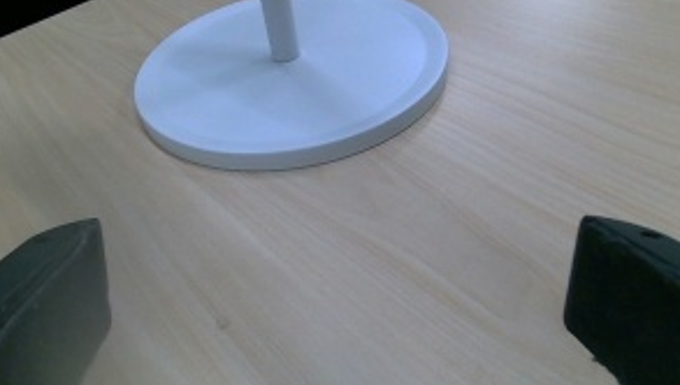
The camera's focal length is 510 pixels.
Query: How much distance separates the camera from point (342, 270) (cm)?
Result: ~22.0 cm.
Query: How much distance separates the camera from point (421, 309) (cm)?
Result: ~20.4 cm.
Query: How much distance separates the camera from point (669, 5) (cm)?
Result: ~36.0 cm.
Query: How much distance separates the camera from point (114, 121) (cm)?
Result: ~32.2 cm.
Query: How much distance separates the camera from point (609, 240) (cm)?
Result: ~8.4 cm.
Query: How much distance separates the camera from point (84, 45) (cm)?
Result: ~41.2 cm.
